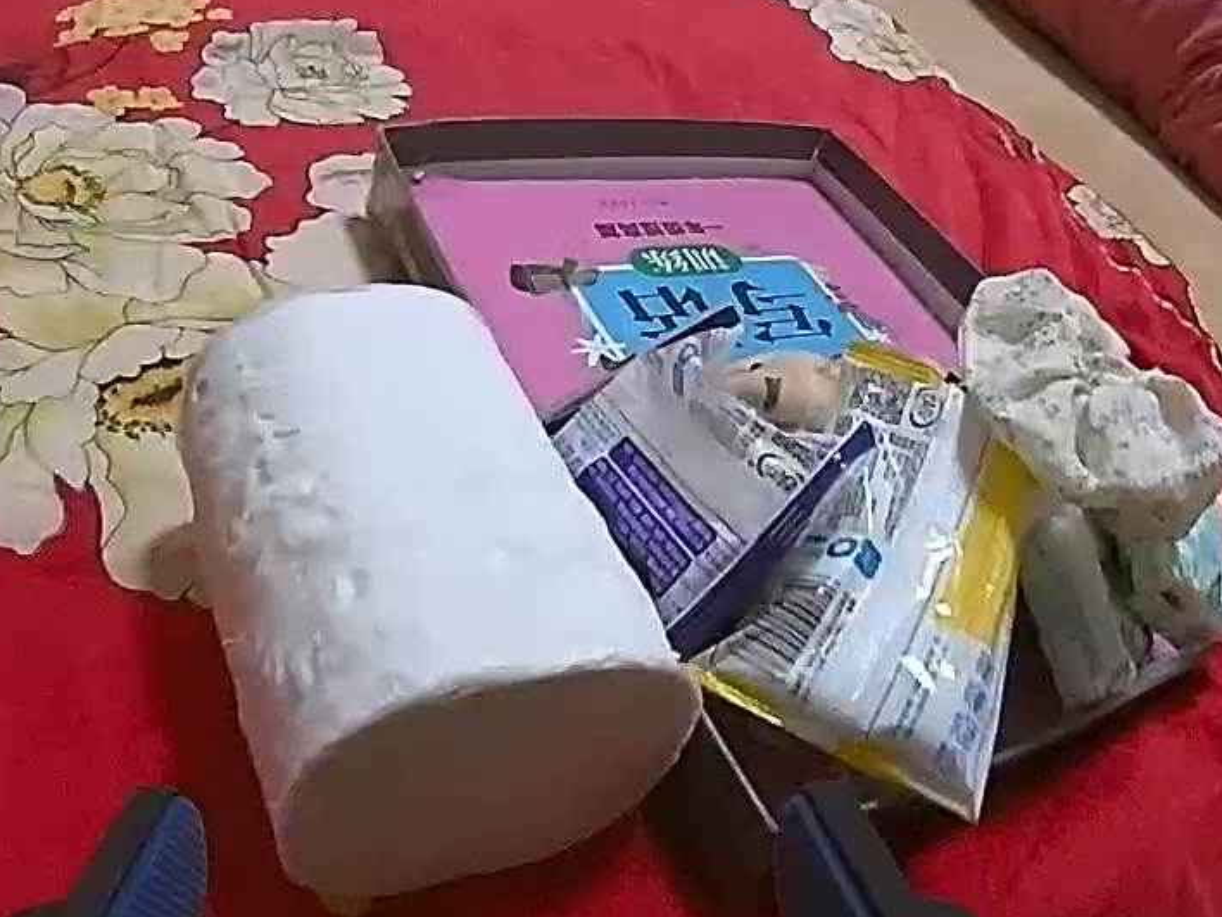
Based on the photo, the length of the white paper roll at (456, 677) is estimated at 0.142 metres.
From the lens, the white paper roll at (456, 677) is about 0.184 metres away.
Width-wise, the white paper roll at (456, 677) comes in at 0.083 metres.
